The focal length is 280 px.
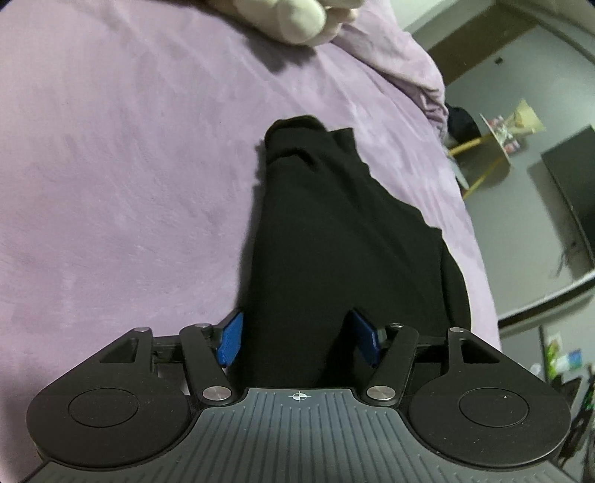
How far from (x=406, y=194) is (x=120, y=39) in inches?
14.66

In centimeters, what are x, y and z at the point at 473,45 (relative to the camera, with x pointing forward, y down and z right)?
(206.0, -227.8, 198.8)

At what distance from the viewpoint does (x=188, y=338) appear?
0.288 ft

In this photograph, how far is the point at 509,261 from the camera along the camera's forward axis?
4.686 ft

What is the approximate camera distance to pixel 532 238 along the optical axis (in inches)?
52.18

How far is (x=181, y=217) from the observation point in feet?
0.489

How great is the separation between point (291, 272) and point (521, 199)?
2.059m

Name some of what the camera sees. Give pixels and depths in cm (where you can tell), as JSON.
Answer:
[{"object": "black garment", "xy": [334, 230]}, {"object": "purple bedspread", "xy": [130, 167], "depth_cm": 13.9}]

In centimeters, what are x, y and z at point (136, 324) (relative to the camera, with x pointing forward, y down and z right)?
(11.0, 3.6, -7.5)

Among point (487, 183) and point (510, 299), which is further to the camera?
point (487, 183)

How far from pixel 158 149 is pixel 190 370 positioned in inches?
5.67

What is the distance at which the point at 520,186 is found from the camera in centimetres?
148.5

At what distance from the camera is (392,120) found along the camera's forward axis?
1.533 ft

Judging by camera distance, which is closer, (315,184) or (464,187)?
(315,184)

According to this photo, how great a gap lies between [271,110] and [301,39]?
0.122 meters

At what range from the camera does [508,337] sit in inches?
42.50

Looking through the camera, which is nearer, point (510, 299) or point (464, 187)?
point (510, 299)

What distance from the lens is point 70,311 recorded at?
9.1 cm
